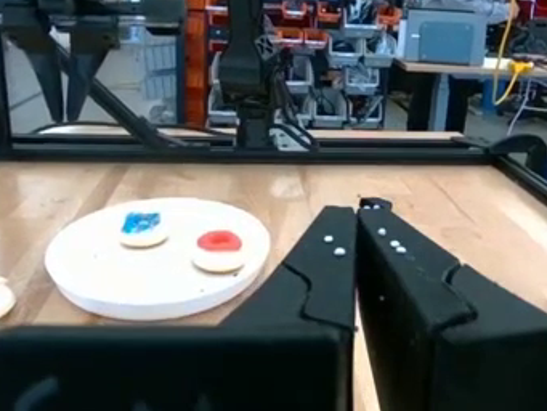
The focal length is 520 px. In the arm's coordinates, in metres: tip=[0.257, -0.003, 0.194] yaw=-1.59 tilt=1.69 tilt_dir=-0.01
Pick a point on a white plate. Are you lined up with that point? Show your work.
White plate: pixel (127, 284)
Spot straight below the gripper: below the picture
Error right in the picture ≈ -0.148 m
Error up in the picture ≈ 0.278 m
Picture right, in the arm's axes = (cos(yaw), sin(yaw)) = (cos(-1.59), sin(-1.59)) = (-0.019, -1.000)
Picture up, in the arm's axes = (-sin(yaw), cos(yaw)) = (1.000, -0.019)
Move = error right · picture right + error up · picture up = -0.148 · (-0.019, -1.000) + 0.278 · (1.000, -0.019) = (0.281, 0.143) m
Target = tip + move = (0.257, -0.003) + (0.281, 0.143) = (0.538, 0.140) m
Distance to move = √(0.281² + 0.143²) = 0.315 m
Lined up (within 0.02 m)? 0.315 ≥ 0.02, so no
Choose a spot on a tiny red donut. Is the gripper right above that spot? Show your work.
Tiny red donut: pixel (223, 241)
Spot straight below the gripper: below the picture
Error right in the picture ≈ -0.077 m
Error up in the picture ≈ 0.330 m
Picture right, in the arm's axes = (cos(yaw), sin(yaw)) = (cos(-1.59), sin(-1.59)) = (-0.019, -1.000)
Picture up, in the arm's axes = (-sin(yaw), cos(yaw)) = (1.000, -0.019)
Move = error right · picture right + error up · picture up = -0.077 · (-0.019, -1.000) + 0.330 · (1.000, -0.019) = (0.331, 0.071) m
Target = tip + move = (0.257, -0.003) + (0.331, 0.071) = (0.588, 0.068) m
Distance to move = √(0.331² + 0.071²) = 0.339 m
Lined up (within 0.02 m)? 0.339 ≥ 0.02, so no
